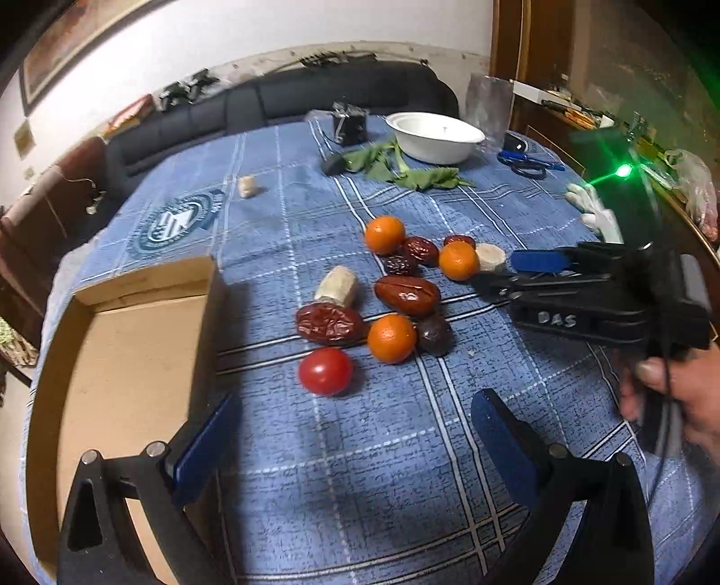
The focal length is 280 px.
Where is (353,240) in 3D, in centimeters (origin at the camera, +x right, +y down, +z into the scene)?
(-0.2, -6.3, 24.5)

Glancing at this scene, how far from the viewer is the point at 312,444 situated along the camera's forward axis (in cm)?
14.4

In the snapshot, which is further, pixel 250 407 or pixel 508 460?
pixel 250 407

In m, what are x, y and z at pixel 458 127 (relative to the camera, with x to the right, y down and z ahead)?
(0.167, -0.295, 0.353)

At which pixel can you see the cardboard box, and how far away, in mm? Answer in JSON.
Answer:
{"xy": [126, 351], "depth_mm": 176}

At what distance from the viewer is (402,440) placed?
14.4 cm

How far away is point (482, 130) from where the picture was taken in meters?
0.38

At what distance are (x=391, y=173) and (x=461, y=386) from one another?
259 millimetres

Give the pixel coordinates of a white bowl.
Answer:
(434,137)

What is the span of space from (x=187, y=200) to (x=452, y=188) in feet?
1.18

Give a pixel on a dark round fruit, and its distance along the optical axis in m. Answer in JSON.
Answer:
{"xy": [434, 335], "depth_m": 0.167}

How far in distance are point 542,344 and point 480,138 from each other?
293 millimetres

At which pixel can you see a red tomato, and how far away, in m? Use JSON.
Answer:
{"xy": [325, 371], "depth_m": 0.148}

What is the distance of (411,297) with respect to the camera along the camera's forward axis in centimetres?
17.5

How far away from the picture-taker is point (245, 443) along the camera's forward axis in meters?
0.14

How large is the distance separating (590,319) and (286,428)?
17.3 centimetres

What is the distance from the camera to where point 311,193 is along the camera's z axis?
0.984 feet

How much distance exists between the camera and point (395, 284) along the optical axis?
0.18m

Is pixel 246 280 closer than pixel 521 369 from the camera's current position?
No

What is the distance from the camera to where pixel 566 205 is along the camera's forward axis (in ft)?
0.94

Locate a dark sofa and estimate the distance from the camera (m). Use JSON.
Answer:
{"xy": [315, 95], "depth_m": 0.904}

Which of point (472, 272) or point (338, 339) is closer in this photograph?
point (338, 339)
